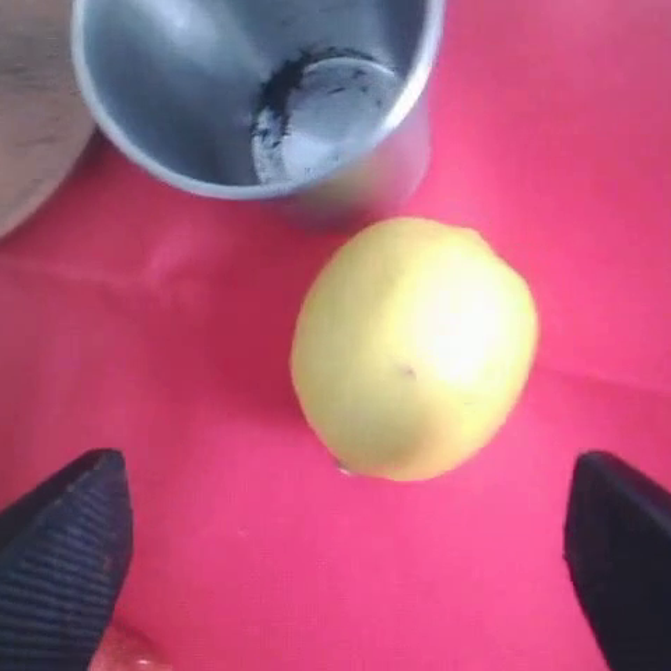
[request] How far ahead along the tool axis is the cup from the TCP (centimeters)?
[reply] Still 12.7 centimeters.
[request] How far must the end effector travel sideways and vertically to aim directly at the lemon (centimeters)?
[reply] Shift 1.3 centimeters to the right and 1.5 centimeters up.
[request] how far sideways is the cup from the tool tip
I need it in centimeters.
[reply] From here, 2.5 centimeters to the left.
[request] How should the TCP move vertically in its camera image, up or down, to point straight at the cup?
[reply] Go up.
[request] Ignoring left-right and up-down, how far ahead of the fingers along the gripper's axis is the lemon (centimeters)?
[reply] About 3.4 centimeters along the axis.
